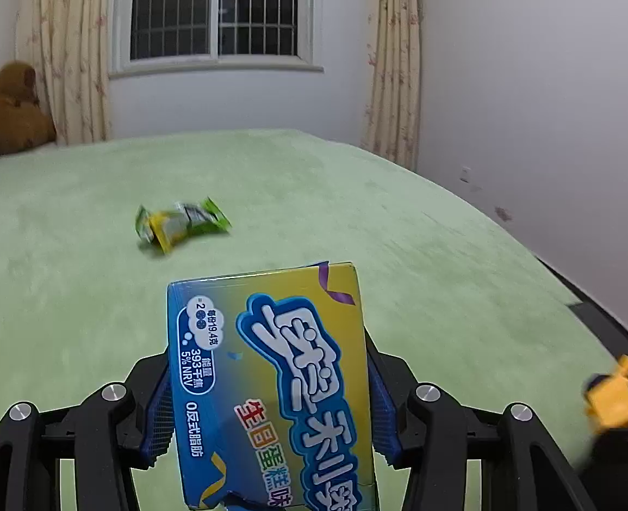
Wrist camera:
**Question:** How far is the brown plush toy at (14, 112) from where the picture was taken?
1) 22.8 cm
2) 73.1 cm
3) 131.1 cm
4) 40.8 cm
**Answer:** 3) 131.1 cm

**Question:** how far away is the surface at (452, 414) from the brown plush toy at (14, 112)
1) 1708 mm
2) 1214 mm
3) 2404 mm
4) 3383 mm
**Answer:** 3) 2404 mm

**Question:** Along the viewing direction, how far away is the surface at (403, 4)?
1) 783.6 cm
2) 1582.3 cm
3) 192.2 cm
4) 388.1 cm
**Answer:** 3) 192.2 cm

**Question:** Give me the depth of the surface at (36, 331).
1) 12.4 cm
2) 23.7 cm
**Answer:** 2) 23.7 cm

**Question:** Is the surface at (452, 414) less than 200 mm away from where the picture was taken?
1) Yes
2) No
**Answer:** 1) Yes

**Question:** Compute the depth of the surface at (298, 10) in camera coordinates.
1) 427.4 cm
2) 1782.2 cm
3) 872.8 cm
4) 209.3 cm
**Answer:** 4) 209.3 cm

